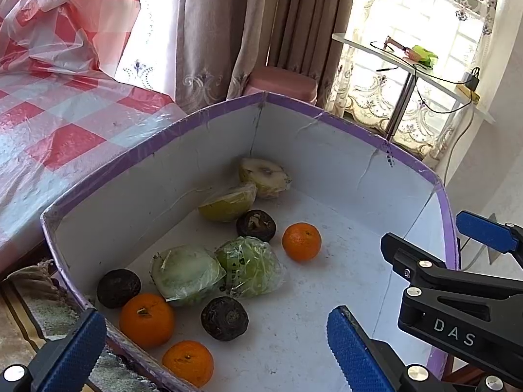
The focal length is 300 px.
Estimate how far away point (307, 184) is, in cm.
38.1
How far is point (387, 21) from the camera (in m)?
1.181
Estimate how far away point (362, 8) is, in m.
1.089
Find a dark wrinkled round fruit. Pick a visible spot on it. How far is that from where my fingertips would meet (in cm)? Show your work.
Where the fingertips would meet: pixel (216, 309), depth ≈ 13.1 cm
Dark wrinkled round fruit: pixel (225, 317), depth ≈ 23.1 cm
Ahead = object depth − fingertip depth = 23.1 − 13.1 = 10.0 cm
Right of the fingertips ≈ 0.6 cm
Down from the fingertips ≈ 3.4 cm
Straight-line distance = √(ahead² + right² + down²) = √(10.0² + 0.6² + 3.4²) = 10.6 cm
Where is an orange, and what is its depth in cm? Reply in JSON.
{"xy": [187, 359], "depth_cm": 19.6}
